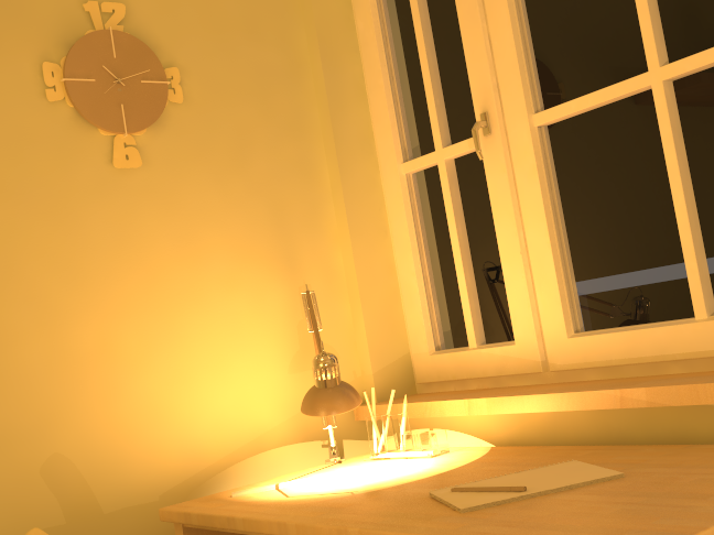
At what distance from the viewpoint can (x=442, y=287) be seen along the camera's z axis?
2.72m

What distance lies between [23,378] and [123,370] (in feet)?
0.78

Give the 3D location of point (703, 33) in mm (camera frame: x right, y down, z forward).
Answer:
(719, -486, 1987)

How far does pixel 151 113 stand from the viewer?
2.52 meters

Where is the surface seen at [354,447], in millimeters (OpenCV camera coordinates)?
(-7, 505, 2753)

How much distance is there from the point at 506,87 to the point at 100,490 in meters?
1.37

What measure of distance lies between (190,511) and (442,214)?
1.05 m

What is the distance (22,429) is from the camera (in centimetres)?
225

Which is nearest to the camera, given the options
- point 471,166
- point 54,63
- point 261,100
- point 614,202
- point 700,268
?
point 700,268

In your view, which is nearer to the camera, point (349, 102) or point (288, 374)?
point (288, 374)

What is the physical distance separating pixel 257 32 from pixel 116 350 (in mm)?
989

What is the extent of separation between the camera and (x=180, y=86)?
2.60 meters

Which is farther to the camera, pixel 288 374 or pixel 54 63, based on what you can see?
pixel 288 374

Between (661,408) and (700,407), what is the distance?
0.09m

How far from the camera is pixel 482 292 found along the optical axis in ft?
8.51

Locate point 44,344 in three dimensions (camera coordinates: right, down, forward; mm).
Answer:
(-720, 176, 2302)

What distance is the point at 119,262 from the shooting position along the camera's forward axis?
2435 millimetres

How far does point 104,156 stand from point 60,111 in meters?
0.15

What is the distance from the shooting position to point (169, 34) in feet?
8.55

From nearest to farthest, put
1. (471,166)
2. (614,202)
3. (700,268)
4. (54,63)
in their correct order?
1. (700,268)
2. (614,202)
3. (54,63)
4. (471,166)

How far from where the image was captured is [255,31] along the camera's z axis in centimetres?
277

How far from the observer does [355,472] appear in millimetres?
2294

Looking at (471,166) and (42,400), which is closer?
(42,400)
